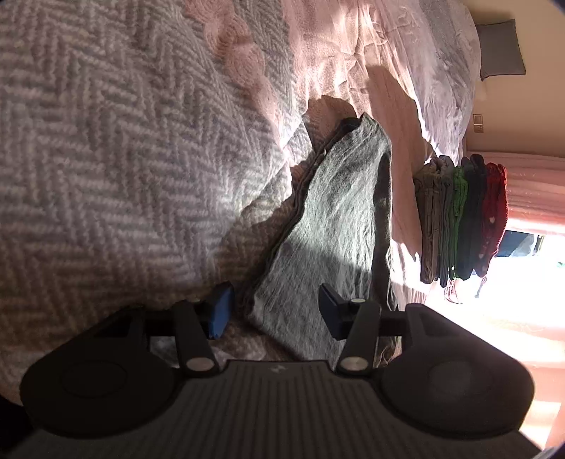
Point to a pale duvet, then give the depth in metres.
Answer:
[441,64], 0.853 metres

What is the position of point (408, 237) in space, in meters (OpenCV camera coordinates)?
(0.272, 0.025, 0.502)

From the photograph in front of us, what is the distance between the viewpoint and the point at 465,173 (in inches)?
19.60

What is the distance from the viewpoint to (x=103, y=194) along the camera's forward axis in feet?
0.274

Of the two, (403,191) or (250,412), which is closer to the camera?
(250,412)

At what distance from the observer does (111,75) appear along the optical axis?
0.251ft

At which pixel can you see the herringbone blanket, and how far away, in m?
(105, 141), 0.081 m

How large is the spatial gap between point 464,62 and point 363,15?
3.807 feet

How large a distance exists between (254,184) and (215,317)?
0.096m

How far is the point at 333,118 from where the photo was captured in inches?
10.76

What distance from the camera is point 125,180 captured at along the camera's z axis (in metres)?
0.091

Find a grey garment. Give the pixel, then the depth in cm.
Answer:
(328, 225), 24.2 cm

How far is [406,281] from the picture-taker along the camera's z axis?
0.479m

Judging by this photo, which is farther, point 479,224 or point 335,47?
point 479,224

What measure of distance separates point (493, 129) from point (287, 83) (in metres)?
2.254

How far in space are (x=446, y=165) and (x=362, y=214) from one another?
50.4cm

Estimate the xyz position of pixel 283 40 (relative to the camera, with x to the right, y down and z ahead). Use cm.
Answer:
(0.5, -15.8, 18.5)

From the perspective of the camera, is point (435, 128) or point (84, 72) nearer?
point (84, 72)

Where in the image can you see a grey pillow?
(501, 46)

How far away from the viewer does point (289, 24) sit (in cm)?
18.6

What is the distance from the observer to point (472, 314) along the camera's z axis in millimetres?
961

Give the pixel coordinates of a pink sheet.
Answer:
[399,115]
